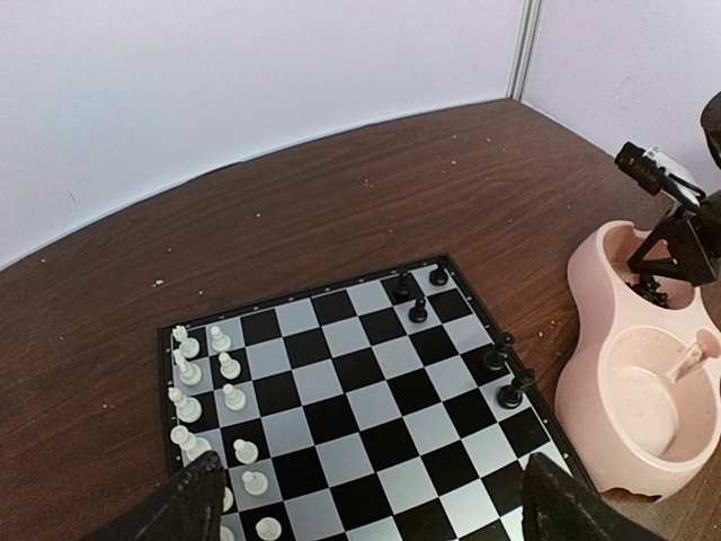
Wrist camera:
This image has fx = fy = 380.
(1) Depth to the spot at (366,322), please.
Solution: Depth: 311 mm.
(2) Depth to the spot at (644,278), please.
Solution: Depth: 340 mm.
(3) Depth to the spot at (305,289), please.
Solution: Depth: 354 mm.
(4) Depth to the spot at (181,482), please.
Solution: Depth: 72 mm.
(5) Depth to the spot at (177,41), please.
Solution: Depth: 371 mm.
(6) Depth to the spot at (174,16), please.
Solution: Depth: 346 mm.
